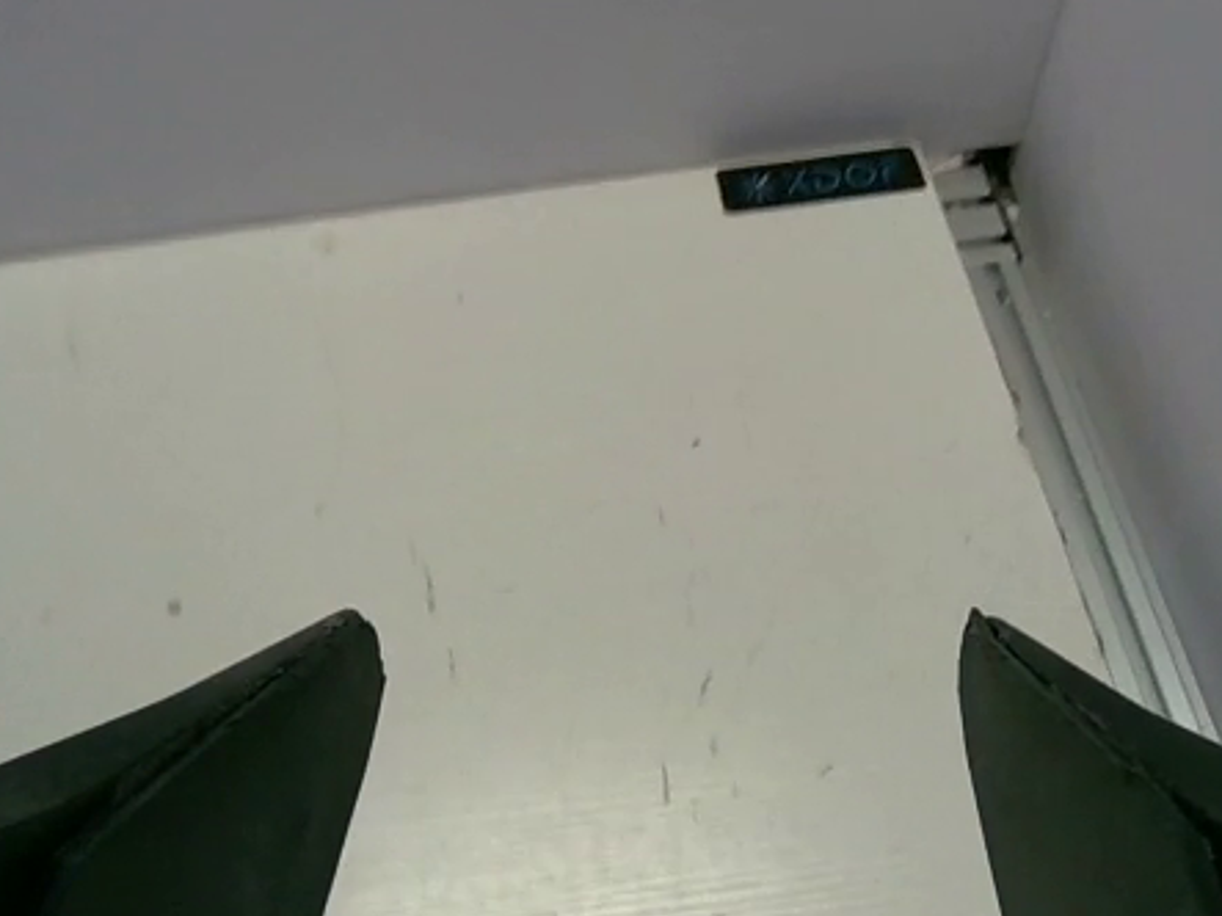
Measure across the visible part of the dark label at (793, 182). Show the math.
Physical span: about 10.7 cm
Edges: (722, 191), (916, 167)
Apparent span = sqrt((916 - 722)^2 + (191 - 167)^2) = 195 px
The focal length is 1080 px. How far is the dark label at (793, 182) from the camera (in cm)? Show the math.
Depth = focal length * physical span / apparent span = 1080 * 10.7 / 195 = 59.3 cm
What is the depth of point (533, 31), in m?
0.51
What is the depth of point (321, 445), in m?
0.51
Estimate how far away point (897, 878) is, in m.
0.41
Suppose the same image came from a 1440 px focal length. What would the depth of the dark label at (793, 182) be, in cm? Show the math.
Depth = focal length * physical span / apparent span = 1440 * 10.7 / 195 = 79.0 cm
